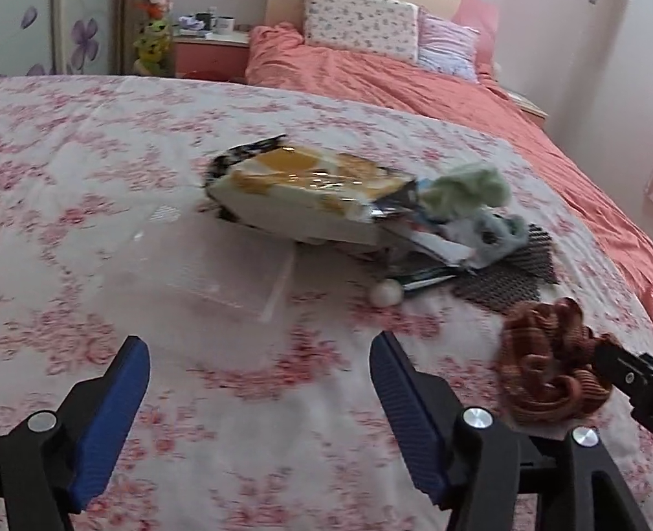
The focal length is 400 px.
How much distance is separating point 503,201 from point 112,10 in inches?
94.50

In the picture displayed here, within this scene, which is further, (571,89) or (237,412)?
(571,89)

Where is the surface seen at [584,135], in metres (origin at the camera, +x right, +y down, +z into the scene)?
(2.176, -0.996, 2.673)

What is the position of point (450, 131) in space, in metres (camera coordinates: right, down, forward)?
(0.178, -0.182, 0.517)

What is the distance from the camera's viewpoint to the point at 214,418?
0.16m

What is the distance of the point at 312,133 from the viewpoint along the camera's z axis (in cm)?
39.6

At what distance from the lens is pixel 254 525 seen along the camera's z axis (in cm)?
12.8

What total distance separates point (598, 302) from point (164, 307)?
349 mm

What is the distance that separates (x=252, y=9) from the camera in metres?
2.02

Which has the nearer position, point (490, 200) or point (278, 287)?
point (278, 287)

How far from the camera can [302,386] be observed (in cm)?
18.2

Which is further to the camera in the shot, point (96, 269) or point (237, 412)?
point (96, 269)

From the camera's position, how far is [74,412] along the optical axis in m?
0.07

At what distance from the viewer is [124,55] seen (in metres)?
1.99

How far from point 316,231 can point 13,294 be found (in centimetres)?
16.7

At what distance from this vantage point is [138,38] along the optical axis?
1.86 m

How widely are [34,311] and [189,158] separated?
0.613 feet

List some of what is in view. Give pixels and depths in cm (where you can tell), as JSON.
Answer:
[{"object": "nightstand", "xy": [212, 54], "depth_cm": 182.8}, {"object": "clear plastic lid", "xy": [199, 265]}, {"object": "brown plaid scrunchie", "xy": [549, 368], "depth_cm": 20.1}]
